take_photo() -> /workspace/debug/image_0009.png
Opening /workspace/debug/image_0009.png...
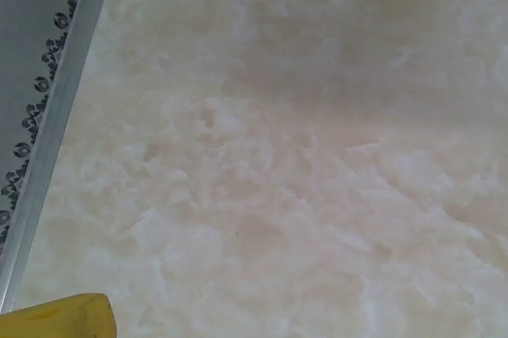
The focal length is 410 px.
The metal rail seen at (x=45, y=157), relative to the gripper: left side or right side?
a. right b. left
b.
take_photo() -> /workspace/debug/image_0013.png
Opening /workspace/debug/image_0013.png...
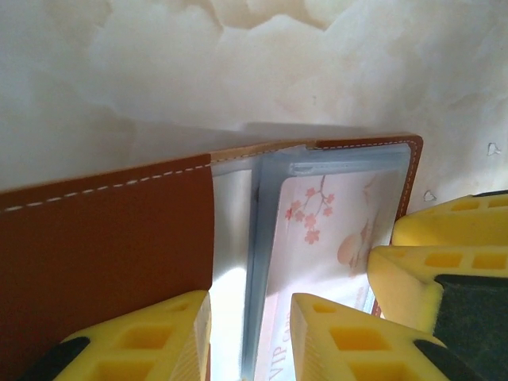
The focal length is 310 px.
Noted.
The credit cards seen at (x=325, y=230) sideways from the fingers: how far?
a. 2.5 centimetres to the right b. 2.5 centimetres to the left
a.
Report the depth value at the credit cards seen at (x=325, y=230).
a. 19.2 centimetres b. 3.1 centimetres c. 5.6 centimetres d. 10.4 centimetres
d.
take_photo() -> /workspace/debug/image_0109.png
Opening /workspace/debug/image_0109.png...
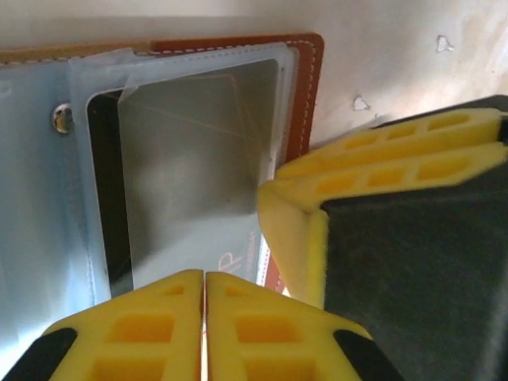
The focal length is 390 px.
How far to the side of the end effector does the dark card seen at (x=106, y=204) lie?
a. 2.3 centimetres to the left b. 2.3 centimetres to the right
a.
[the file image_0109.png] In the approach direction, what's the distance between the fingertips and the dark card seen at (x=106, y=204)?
0.6 centimetres
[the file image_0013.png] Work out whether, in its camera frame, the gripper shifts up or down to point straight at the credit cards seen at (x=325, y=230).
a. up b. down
a.
